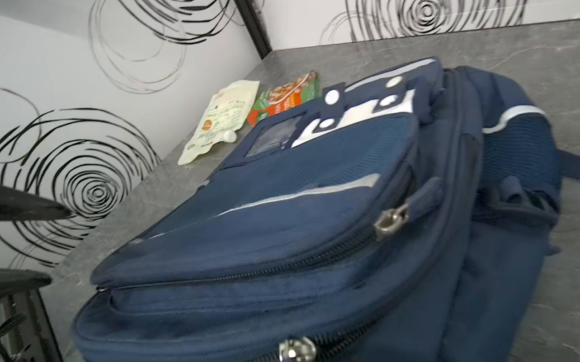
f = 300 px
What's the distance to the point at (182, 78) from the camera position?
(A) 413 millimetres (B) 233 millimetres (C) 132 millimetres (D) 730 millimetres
D

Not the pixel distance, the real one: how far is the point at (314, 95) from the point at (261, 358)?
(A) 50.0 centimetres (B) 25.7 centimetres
A

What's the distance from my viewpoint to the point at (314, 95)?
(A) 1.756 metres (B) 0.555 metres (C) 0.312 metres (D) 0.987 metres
B

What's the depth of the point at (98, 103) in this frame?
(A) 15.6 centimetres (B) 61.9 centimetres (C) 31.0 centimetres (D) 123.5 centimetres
B

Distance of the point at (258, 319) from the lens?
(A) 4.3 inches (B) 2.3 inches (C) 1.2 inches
A

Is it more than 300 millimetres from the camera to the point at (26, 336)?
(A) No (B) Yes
B

